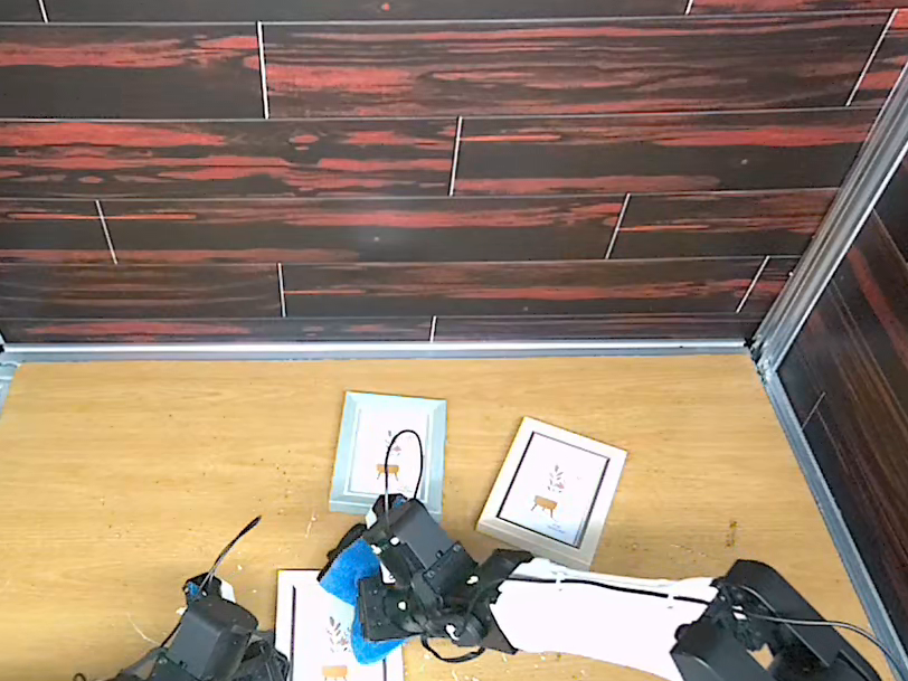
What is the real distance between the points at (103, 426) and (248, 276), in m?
0.294
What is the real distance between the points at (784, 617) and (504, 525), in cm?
51.2
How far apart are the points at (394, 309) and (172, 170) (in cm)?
37.7
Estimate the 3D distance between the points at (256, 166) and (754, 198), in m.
0.639
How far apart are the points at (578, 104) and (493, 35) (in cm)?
13.3
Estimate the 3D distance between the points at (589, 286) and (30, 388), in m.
0.831
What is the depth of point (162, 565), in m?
1.006
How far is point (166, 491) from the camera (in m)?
1.079
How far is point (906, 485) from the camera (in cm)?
96.8
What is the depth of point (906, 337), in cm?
96.5
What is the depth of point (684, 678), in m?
0.495
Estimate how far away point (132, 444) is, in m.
1.132
